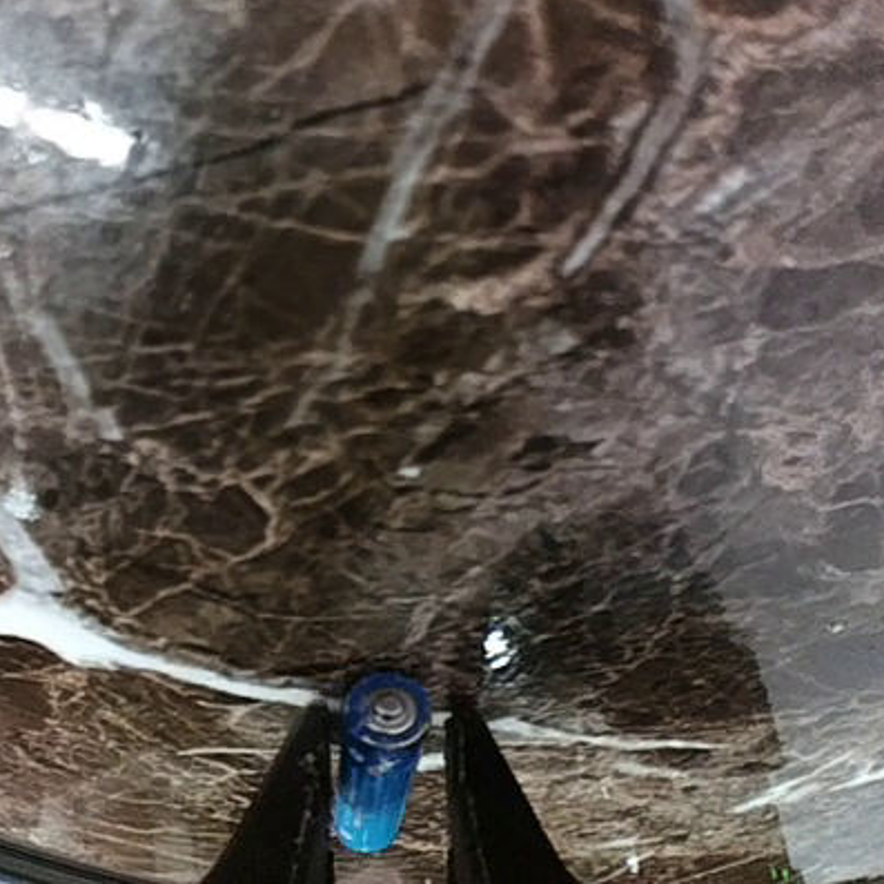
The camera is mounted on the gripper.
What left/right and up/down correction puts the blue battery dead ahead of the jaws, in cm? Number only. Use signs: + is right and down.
[+0.0, -1.2]
